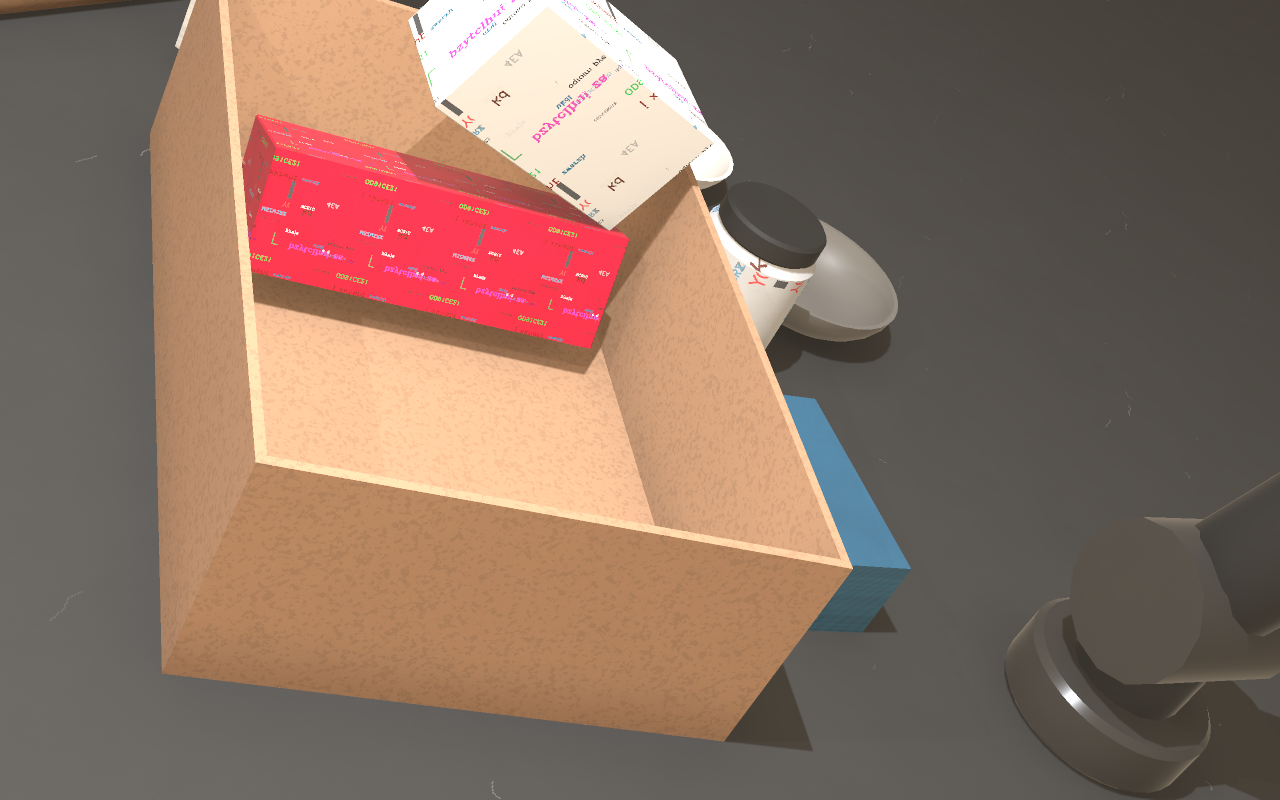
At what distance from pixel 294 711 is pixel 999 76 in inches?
44.78

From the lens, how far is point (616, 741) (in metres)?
0.78

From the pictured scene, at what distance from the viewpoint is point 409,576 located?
685mm

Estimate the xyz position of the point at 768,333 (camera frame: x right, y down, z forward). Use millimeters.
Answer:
(75, -39, 1018)

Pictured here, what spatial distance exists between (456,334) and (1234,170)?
107.9 centimetres

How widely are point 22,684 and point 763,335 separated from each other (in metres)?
0.49

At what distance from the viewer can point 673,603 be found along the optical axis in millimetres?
731

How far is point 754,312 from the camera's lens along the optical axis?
998 mm

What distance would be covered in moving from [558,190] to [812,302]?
0.29 m

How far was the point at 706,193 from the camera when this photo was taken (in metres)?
1.21

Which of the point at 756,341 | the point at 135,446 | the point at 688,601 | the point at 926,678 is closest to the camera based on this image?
the point at 688,601

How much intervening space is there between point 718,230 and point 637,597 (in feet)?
1.06

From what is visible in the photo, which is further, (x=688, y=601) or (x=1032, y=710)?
(x=1032, y=710)

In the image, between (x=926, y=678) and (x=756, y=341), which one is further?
(x=926, y=678)

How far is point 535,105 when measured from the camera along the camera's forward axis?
0.86 metres

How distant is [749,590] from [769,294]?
292 mm

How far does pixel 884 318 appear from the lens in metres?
1.13

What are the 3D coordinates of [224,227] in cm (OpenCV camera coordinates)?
(-17.8, -7.4, 74.8)

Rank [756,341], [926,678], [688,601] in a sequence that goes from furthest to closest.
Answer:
[926,678]
[756,341]
[688,601]

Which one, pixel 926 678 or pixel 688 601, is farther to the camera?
pixel 926 678

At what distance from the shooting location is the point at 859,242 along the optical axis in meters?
1.25

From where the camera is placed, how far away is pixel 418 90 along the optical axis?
97.5 centimetres

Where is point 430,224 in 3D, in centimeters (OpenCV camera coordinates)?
(-10.7, -9.0, 89.2)
